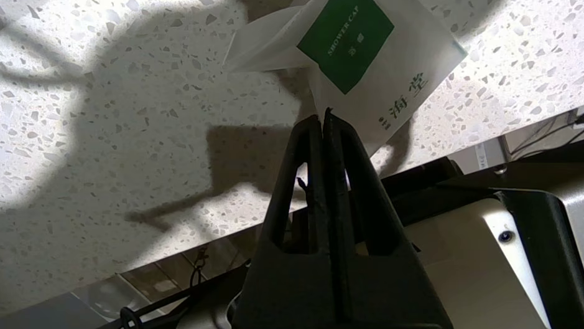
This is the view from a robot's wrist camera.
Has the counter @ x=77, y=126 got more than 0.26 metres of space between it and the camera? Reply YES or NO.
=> NO
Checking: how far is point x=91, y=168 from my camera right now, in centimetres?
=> ~19.5 centimetres
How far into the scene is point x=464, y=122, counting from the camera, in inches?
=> ~7.3 inches
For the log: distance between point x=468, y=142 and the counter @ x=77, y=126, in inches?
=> ~7.2 inches
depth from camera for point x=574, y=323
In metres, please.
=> ~0.317 metres
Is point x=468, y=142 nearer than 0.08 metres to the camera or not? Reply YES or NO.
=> NO
